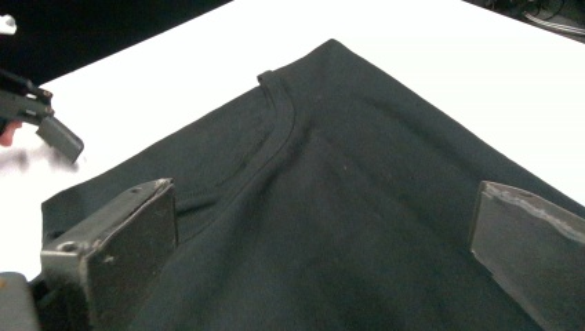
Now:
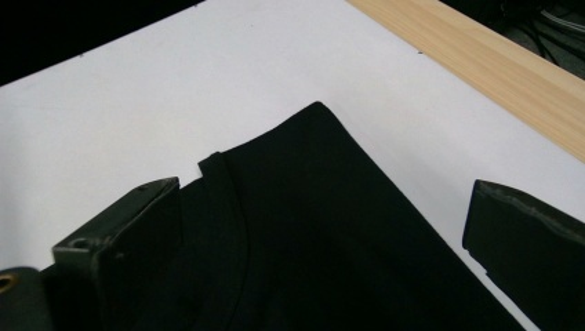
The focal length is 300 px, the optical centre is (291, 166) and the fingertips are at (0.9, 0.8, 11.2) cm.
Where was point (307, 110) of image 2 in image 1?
[324, 45]
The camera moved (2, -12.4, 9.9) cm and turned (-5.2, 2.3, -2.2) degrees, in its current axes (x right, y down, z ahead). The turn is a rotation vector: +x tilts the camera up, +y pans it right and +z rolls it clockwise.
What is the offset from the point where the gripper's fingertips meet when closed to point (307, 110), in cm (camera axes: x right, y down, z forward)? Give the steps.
Match in image 1: (324, 45)
Lens distortion: small
Corrected for the turn = (324, 45) rotated by (5.2, -2.3, 2.2) degrees = (318, 14)
Parallax in y = 14 - 110 = -96 px
Pixels from centre = 14 - 166 = -152 px
Depth = (focal length * move down - pixels from centre * move ahead) / parallax = (300 * (-12.4) - (-152) * 9.9) / (-96) = (-3720 - (-1504.8)) / (-96) = -2215.2 / (-96) = 23.1 cm
Right of the camera = (x - centre x) * depth / focal length = (307 - 291) * 23.1 / 300 = 1.2 cm
Down from the camera = (y - centre y) * depth / focal length = (110 - 166) * 23.1 / 300 = -4.3 cm
Offset = (right, down, depth) - fingertips = (1.2, -4.3, 23.1) - (0.9, 0.8, 11.2) = (0.3, -5.1, 11.9) cm
Would closing now pinch that exact spot? no
